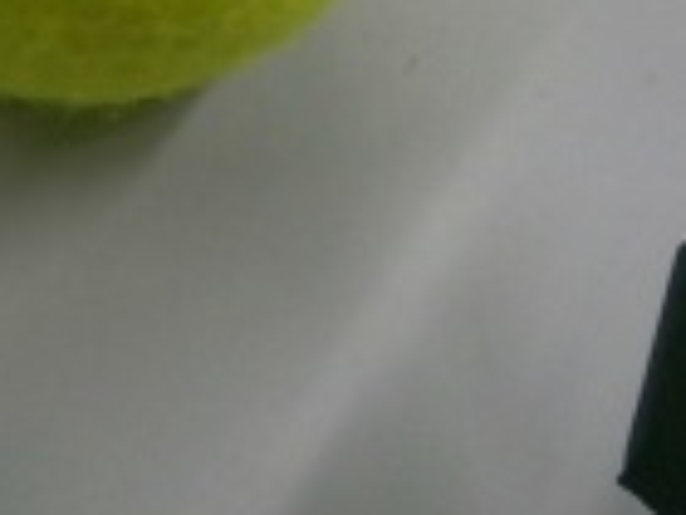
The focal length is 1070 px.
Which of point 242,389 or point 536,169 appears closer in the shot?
point 242,389

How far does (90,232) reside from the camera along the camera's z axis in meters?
0.120

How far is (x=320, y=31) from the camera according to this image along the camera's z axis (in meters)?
0.137

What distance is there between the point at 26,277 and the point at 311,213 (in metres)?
0.034

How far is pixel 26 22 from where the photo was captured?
0.085 metres

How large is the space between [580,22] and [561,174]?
21mm

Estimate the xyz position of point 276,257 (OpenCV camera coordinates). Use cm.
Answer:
(-0.8, 0.0, 12.6)

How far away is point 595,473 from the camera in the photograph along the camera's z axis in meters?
0.130

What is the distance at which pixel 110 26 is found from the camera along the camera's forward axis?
8.6 centimetres

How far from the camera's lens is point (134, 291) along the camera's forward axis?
0.391 feet

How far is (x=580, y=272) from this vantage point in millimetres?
137

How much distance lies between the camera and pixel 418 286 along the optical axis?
13.0 cm

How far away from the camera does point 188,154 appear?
12.6 cm

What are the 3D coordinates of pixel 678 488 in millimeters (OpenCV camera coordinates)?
(26, 19, 94)

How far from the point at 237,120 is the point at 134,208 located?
0.017 meters

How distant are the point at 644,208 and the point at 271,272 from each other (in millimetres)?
47

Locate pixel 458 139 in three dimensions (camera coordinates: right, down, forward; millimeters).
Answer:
(13, -14, 138)

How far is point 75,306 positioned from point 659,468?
6.0 cm

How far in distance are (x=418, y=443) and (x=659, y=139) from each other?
2.00 inches
